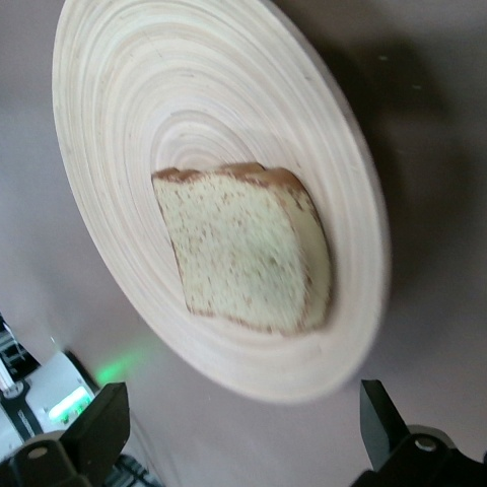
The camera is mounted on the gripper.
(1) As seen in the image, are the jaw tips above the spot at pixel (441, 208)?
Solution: no
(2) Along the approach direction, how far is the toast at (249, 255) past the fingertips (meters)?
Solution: 0.090 m
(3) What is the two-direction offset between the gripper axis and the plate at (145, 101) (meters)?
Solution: 0.076 m to the left; 0.147 m up
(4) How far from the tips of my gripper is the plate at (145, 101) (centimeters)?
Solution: 21.0 cm
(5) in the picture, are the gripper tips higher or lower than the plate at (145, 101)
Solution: lower
